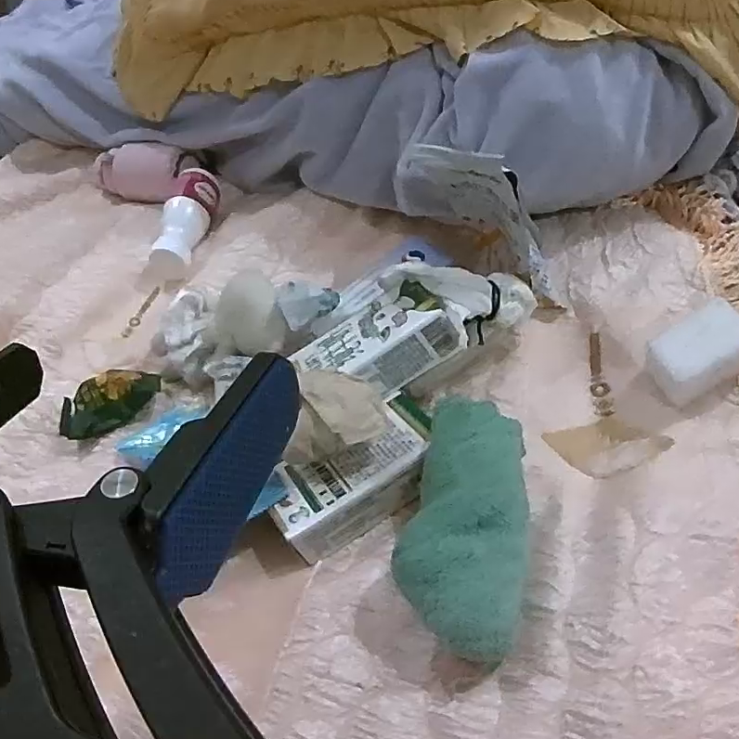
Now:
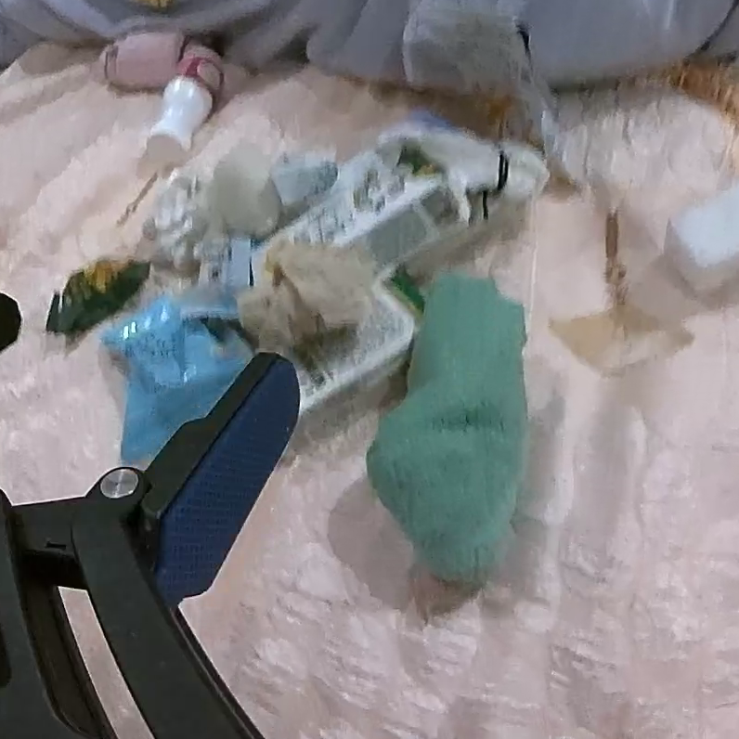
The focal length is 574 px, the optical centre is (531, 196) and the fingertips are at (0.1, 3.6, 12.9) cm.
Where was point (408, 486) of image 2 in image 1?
[430, 583]
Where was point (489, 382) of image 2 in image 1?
[496, 489]
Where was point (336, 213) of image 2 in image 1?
[344, 340]
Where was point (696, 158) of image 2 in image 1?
[670, 278]
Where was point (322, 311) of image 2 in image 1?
[341, 431]
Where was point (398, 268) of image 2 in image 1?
[403, 390]
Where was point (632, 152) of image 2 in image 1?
[611, 276]
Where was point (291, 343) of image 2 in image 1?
[312, 459]
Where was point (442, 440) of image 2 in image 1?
[458, 542]
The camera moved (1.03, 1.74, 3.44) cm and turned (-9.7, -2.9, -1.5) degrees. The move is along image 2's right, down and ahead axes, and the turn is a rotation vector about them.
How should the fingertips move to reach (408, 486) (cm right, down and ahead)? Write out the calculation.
In image 1: (430, 583)
Lens distortion: too large to triangulate
Estimated depth ≈ 18.0 cm
Right of the camera ≈ -4.3 cm
Down from the camera ≈ 10.2 cm
Offset = (right, down, depth) - fingertips = (-4.3, 10.2, 18.0) - (0.1, 3.6, 12.9) = (-4.4, 6.6, 5.1) cm
Between the fingers? no
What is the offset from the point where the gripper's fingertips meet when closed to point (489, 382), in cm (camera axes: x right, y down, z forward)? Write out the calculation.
In image 1: (496, 489)
Lens distortion: too large to triangulate
Estimated depth ≈ 21.6 cm
Right of the camera ≈ -1.6 cm
Down from the camera ≈ 7.2 cm
Offset = (right, down, depth) - fingertips = (-1.6, 7.2, 21.6) - (0.1, 3.6, 12.9) = (-1.7, 3.6, 8.7) cm
Between the fingers? no
